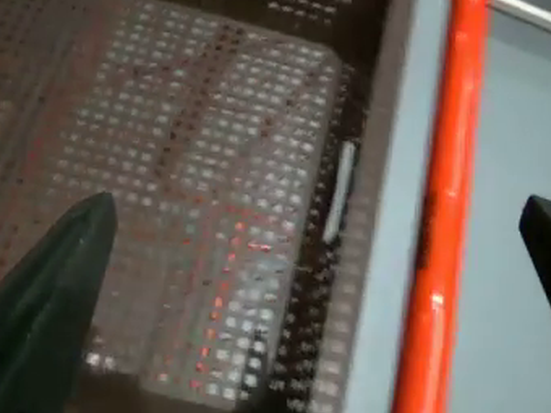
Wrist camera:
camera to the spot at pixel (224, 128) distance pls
About 0.419 m.
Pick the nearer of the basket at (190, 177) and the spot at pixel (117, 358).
The spot at pixel (117, 358).
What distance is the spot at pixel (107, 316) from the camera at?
About 0.350 m.
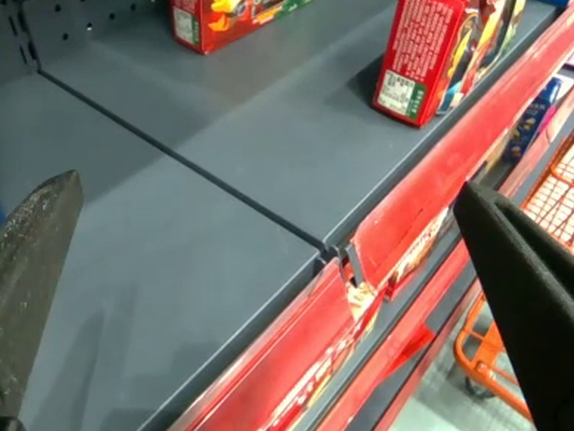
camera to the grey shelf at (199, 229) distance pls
About 0.250 m.
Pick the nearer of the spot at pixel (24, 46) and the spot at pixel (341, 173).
The spot at pixel (341, 173).
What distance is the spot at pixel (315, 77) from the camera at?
About 0.357 m.
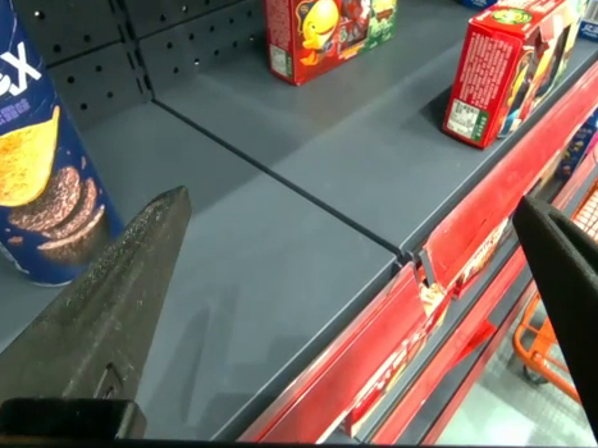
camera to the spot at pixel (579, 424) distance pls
About 0.960 m.
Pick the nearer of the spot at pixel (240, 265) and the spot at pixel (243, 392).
The spot at pixel (243, 392).
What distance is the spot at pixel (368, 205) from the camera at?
About 0.270 m.
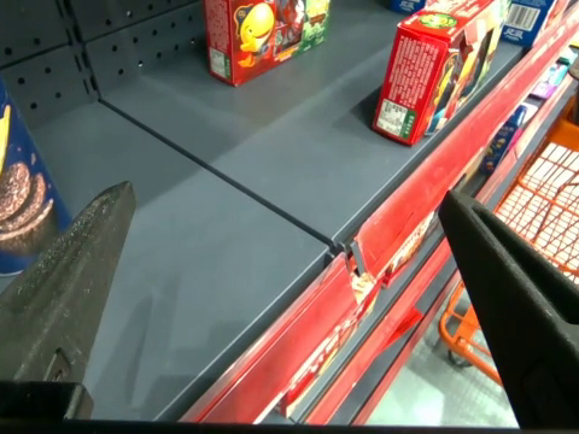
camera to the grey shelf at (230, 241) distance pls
About 0.244 m.
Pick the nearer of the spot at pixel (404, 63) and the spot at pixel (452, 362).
The spot at pixel (404, 63).
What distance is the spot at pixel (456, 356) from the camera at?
About 1.113 m.
